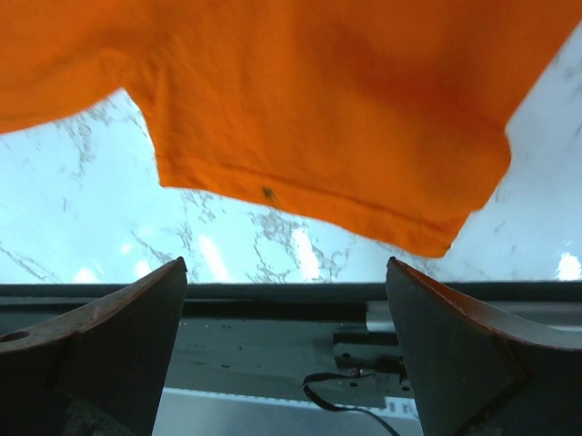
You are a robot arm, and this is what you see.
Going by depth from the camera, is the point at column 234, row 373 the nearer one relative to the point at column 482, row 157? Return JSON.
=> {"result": false}
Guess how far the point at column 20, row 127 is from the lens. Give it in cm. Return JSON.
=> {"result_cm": 21.3}
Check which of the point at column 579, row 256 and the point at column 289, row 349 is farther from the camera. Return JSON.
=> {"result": "point at column 289, row 349"}
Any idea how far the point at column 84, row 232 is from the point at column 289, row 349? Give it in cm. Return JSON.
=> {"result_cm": 18.2}
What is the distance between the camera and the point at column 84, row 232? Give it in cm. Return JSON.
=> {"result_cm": 26.2}
